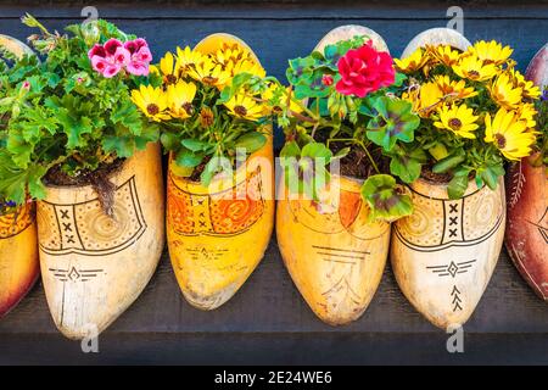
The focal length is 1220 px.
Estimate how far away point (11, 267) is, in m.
1.197
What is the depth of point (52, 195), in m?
1.154
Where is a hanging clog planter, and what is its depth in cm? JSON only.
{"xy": [333, 235], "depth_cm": 115.5}
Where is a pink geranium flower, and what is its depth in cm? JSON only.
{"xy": [121, 57], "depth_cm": 110.3}
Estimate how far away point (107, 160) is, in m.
1.163
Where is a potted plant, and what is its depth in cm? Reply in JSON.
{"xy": [457, 173], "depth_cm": 112.8}
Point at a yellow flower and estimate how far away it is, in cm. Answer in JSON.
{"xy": [508, 134], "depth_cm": 111.6}
